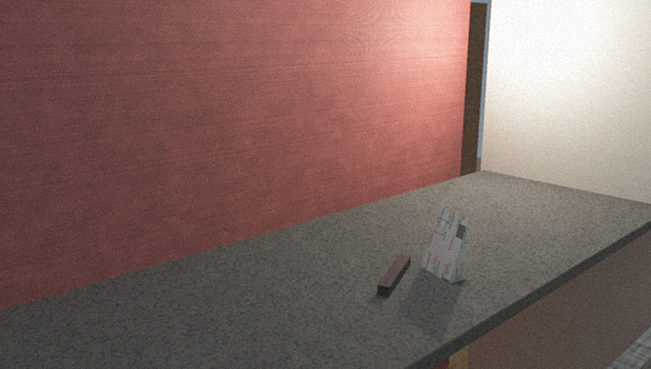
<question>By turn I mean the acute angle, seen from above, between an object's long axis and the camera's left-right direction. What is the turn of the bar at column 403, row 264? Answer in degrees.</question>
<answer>67 deg</answer>
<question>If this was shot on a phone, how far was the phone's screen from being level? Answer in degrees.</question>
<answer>74 deg</answer>
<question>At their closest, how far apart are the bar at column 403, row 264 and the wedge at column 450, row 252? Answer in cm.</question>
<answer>2.4 cm</answer>
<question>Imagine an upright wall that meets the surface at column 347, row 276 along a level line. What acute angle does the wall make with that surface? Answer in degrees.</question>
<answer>90 deg</answer>
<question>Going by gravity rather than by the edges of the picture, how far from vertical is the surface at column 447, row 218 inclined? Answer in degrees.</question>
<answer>18 deg</answer>
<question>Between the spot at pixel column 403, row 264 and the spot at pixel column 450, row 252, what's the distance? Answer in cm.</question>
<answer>9.9 cm</answer>
